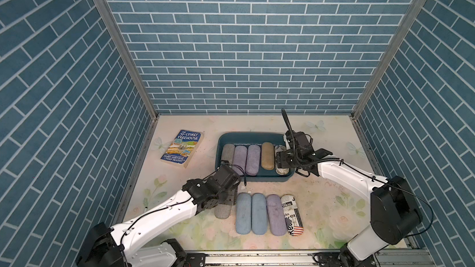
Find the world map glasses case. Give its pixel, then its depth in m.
(281, 171), 0.966 m
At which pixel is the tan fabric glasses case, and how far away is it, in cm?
(267, 148), 105.3 cm
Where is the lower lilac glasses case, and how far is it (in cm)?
(278, 225), 81.1 cm
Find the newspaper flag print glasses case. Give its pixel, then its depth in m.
(292, 219), 0.826 m
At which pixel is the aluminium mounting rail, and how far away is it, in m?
(405, 264), 0.774 m
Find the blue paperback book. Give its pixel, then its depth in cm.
(182, 150), 104.3 cm
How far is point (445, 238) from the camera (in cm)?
71.0
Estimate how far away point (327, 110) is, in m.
1.272
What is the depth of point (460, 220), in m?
0.660
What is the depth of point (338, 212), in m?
0.886
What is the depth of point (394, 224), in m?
0.450
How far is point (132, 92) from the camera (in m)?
1.053
